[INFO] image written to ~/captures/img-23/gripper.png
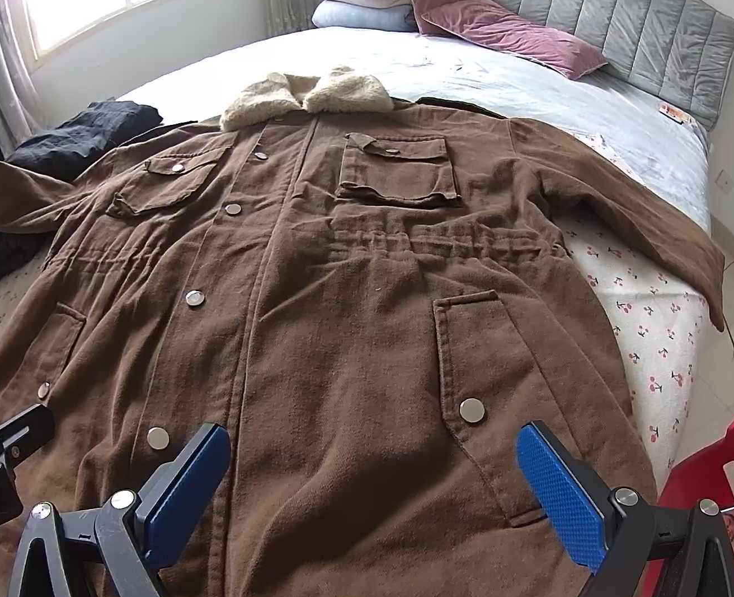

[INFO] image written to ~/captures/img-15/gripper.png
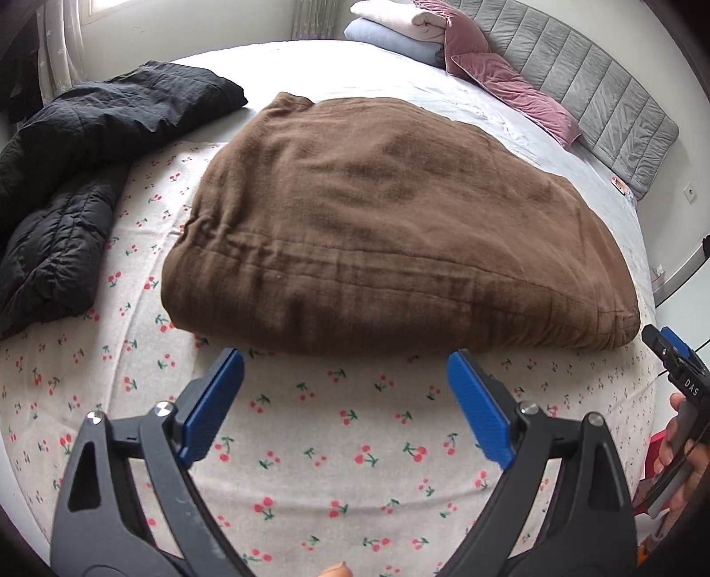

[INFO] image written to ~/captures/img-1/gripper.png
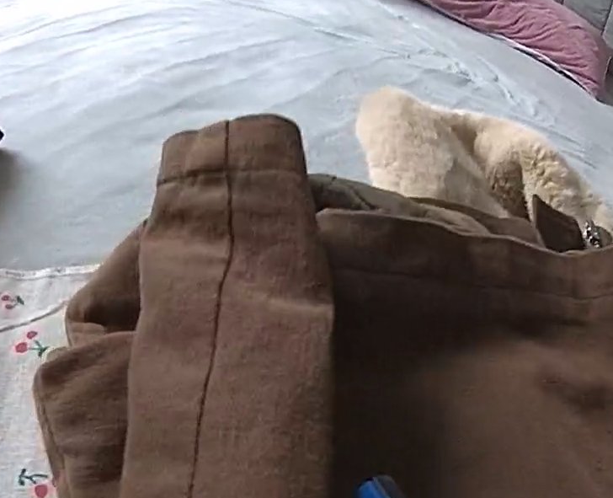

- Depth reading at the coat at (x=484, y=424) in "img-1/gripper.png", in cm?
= 17.6
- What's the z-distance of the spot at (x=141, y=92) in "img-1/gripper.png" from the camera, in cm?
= 42.5
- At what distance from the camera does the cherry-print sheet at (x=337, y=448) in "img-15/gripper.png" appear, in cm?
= 15.3
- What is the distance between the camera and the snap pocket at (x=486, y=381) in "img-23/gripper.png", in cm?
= 19.4
